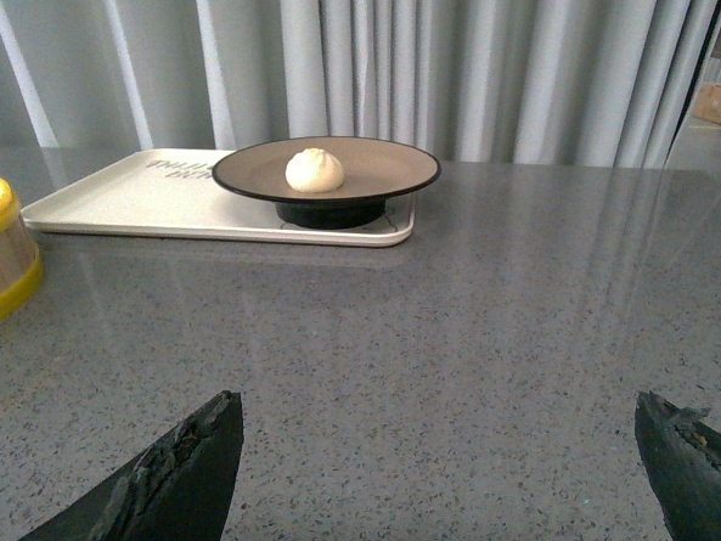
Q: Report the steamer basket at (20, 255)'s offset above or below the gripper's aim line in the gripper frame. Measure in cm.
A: down 8.3
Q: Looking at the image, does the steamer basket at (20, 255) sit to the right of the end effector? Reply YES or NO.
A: NO.
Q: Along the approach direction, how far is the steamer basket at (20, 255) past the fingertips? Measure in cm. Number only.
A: 24.8
